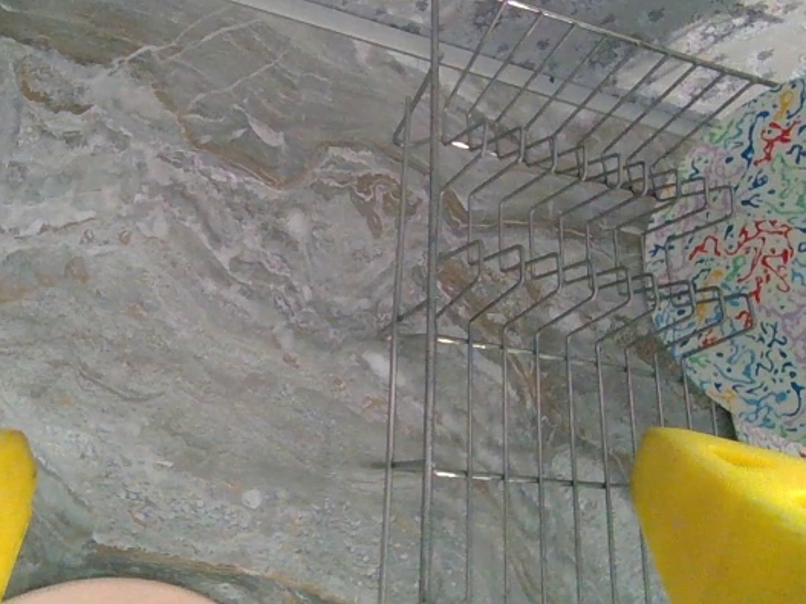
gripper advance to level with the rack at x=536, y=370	277 mm
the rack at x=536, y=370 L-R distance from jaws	right 147 mm
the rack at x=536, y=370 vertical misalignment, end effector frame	down 198 mm
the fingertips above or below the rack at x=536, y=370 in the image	below
